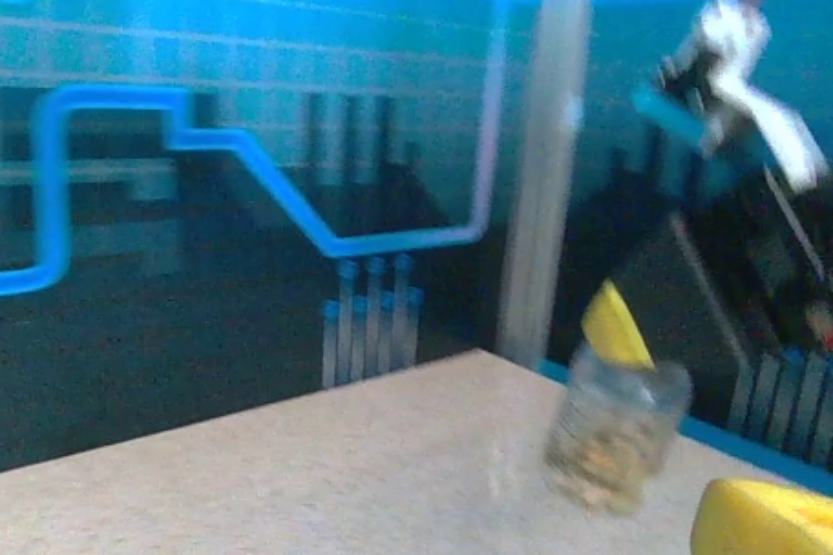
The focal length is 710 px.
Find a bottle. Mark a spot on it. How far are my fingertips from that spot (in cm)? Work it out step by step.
Where the fingertips would meet: at (338, 515), depth ≈ 9.3 cm
Bottle: at (618, 418), depth ≈ 31.2 cm
Ahead = object depth − fingertip depth = 31.2 − 9.3 = 21.9 cm
Right of the fingertips ≈ 12.6 cm
Down from the fingertips ≈ 3.8 cm
Straight-line distance = √(ahead² + right² + down²) = √(21.9² + 12.6² + 3.8²) = 25.6 cm
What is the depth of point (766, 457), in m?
0.66
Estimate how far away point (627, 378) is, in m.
0.30
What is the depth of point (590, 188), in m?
0.80
